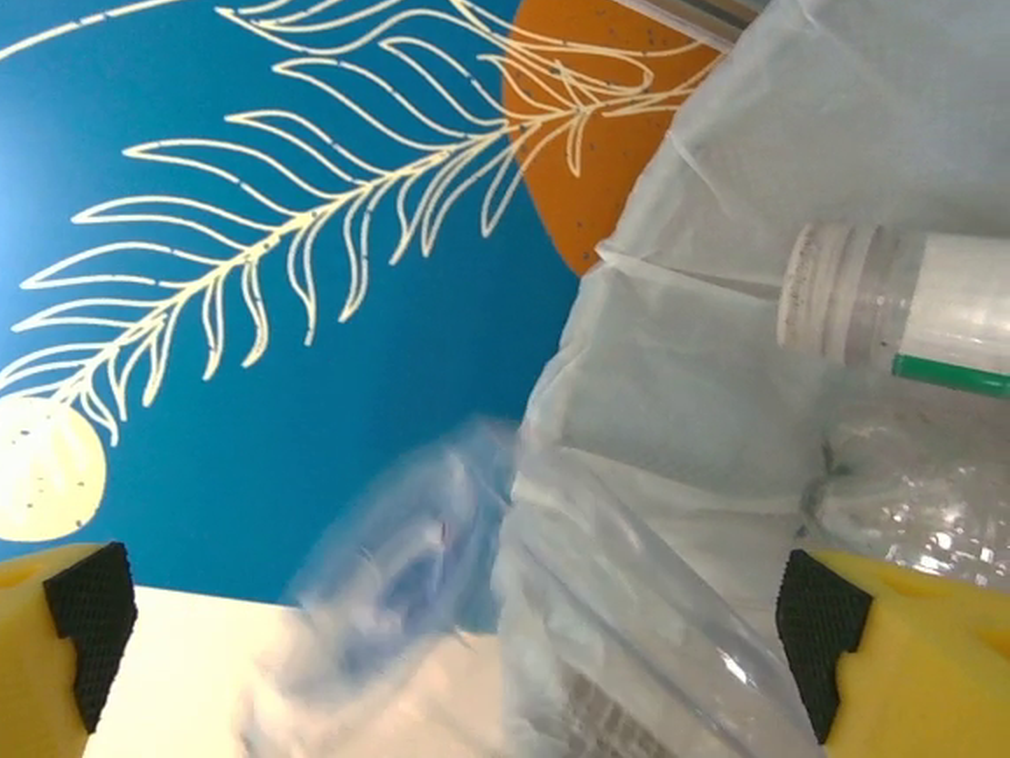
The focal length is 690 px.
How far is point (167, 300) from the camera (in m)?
0.229
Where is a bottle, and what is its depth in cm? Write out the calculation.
Pixel: (907, 303)
Endpoints: (892, 372), (905, 233)
Size in the image = √((905 - 892)² + (372 - 233)²) = 140 px
Real size ≈ 3.9 cm
Distance from the camera = focal length × real size / size in the image = 690 × 3.9 / 140 = 19.2 cm
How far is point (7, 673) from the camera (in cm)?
6.9
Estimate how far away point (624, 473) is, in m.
0.212
